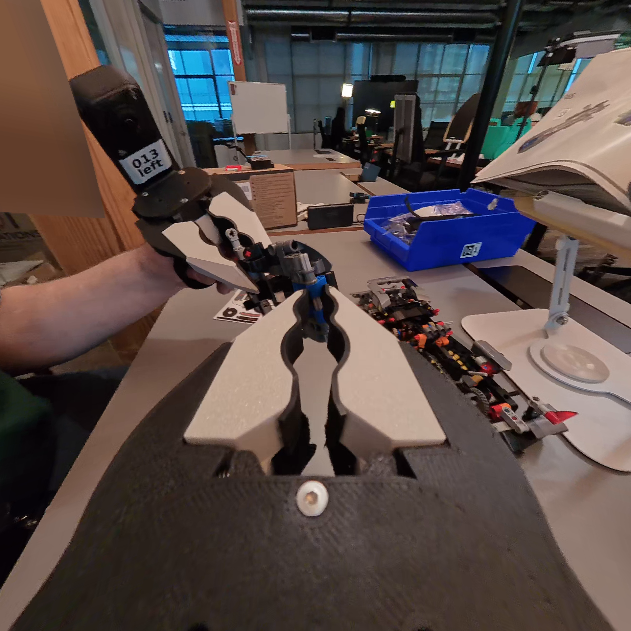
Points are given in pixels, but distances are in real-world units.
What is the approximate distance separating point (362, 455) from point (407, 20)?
7.496m

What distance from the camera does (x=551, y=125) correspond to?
358mm

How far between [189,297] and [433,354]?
403 millimetres

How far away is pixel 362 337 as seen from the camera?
0.316 ft

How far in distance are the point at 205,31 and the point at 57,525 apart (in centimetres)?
707.6

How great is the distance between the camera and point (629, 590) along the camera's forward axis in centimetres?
17.1

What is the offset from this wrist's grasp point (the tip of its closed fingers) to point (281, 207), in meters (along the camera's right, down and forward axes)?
(-0.092, -0.277, 0.563)

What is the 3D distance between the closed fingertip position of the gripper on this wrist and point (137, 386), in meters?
0.282

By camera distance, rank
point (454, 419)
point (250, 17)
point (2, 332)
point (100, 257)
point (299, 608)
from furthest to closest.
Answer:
point (250, 17), point (100, 257), point (2, 332), point (454, 419), point (299, 608)

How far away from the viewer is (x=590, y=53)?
148.1 centimetres

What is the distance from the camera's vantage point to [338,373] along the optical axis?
8.2 cm

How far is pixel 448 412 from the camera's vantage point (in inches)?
2.76

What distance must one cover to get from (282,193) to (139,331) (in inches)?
21.22

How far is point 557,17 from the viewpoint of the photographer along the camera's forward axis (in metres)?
4.925

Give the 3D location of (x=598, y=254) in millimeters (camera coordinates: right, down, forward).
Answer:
(2478, -536, 2314)

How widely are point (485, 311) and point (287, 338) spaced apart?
1.414ft

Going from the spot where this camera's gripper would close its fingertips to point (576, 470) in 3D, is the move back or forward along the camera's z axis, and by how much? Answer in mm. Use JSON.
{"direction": "forward", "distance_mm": 78}

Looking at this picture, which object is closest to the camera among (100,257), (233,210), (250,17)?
(233,210)

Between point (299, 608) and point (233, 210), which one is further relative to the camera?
point (233, 210)

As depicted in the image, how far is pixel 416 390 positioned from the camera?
7.6 centimetres

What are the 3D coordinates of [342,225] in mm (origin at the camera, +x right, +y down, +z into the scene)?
(77, -252, 745)

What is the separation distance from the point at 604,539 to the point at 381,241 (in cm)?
51.8

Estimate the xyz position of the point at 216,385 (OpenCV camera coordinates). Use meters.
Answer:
(-0.029, 0.020, 0.077)

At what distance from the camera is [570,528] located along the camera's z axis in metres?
0.197

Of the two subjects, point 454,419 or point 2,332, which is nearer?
point 454,419

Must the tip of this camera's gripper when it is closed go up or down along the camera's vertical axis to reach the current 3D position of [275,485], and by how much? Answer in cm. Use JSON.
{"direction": "down", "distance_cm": 4.8}

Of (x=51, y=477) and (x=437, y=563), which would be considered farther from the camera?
(x=51, y=477)
